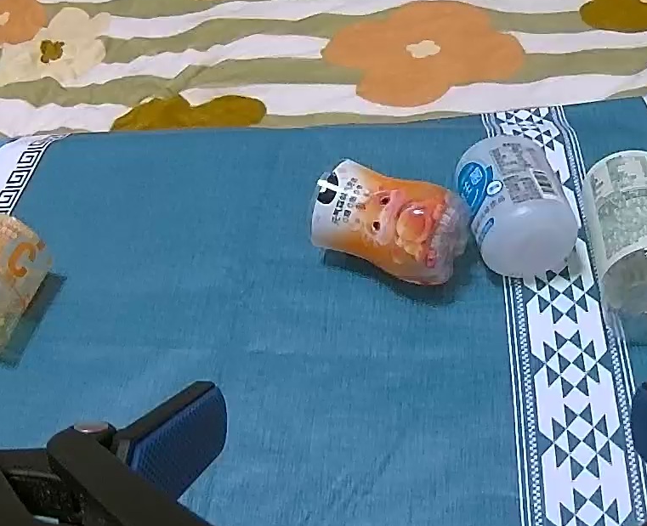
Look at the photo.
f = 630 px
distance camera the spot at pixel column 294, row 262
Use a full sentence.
The z-distance from the camera to the spot at pixel column 294, row 262 is 42.1 cm.
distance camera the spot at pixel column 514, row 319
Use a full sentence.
The z-distance from the camera to the spot at pixel column 514, row 319 is 36.6 cm.
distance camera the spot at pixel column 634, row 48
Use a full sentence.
The z-distance from the camera to the spot at pixel column 634, row 48 is 81.6 cm.
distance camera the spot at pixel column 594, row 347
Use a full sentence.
The z-distance from the camera to the spot at pixel column 594, row 347 is 34.5 cm.
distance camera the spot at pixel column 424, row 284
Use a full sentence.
The z-distance from the camera to the spot at pixel column 424, row 284 is 37.6 cm.
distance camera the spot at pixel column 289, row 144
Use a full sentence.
The z-distance from the camera to the spot at pixel column 289, row 144 is 50.3 cm.
